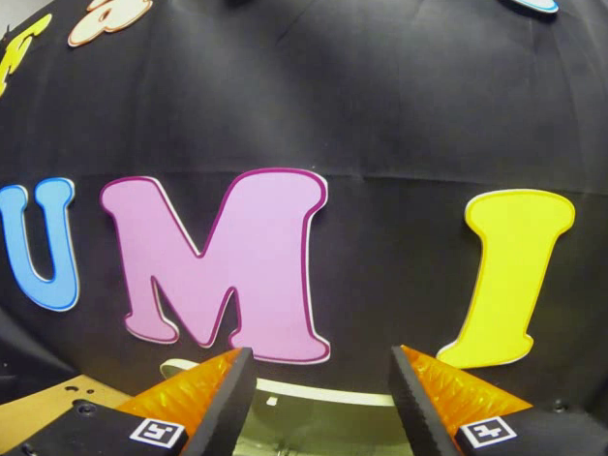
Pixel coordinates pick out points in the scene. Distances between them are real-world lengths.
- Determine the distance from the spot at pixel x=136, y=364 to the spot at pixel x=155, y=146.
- 45.6 cm
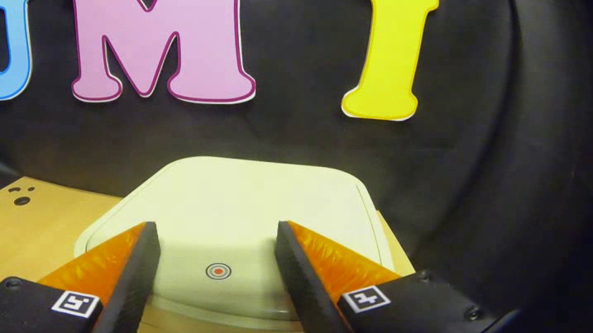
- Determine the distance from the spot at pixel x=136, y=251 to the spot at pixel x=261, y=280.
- 7.0 cm
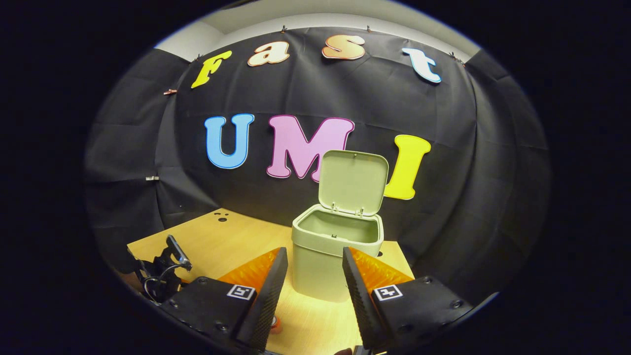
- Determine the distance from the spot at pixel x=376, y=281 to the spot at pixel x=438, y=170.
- 65.6 cm
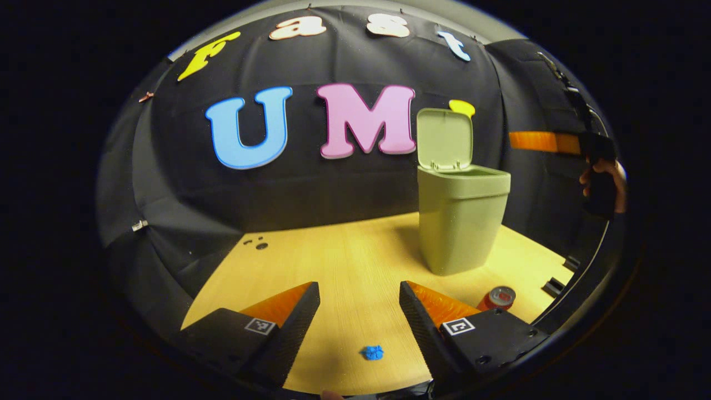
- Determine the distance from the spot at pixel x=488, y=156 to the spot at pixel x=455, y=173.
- 50.5 cm
